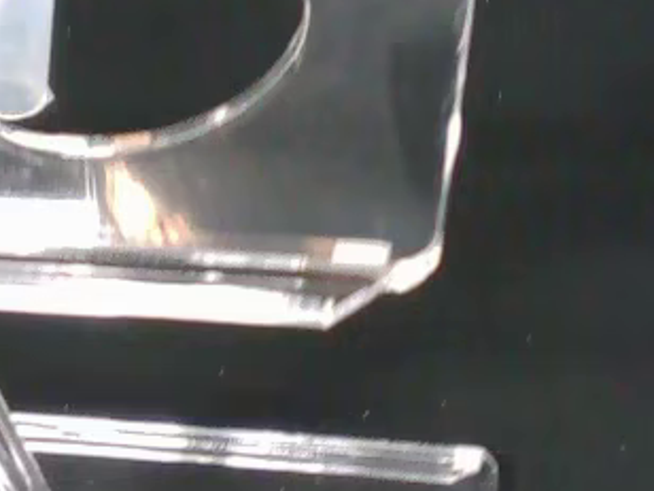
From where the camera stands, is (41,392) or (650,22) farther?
(650,22)

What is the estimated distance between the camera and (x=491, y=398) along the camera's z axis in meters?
0.343

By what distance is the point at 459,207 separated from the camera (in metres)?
0.388

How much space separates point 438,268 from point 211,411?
0.077 meters

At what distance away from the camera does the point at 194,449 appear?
0.342 metres

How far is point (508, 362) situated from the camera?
1.149 feet

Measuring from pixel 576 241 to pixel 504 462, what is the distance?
0.251 ft

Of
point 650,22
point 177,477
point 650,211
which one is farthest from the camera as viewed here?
point 650,22

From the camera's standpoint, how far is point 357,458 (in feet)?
1.103

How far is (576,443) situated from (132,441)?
0.380 ft

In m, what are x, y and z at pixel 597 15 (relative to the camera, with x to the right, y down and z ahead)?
(0.091, -0.078, 0.436)

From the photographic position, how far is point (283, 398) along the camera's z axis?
35.0 cm

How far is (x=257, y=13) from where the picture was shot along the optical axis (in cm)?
45.5

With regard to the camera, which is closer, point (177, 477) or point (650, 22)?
point (177, 477)

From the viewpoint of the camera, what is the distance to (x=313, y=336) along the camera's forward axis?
14.26 inches

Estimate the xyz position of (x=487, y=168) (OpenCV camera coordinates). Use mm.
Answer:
(49, -24, 396)

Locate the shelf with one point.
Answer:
(374, 64)

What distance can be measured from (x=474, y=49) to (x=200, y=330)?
13.9 cm
